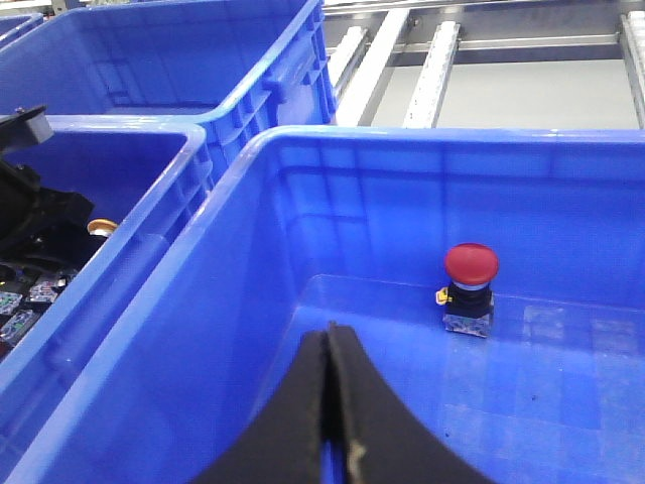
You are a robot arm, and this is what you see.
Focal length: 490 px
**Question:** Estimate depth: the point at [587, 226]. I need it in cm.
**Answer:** approx. 33.6 cm

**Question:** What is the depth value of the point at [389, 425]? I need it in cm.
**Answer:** approx. 7.5 cm

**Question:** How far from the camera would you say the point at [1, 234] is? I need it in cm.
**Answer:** approx. 36.0 cm

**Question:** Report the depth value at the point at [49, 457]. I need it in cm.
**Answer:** approx. 20.6 cm

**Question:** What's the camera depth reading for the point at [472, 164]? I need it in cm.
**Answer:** approx. 33.0 cm

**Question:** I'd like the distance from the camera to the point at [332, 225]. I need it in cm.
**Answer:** approx. 41.1 cm

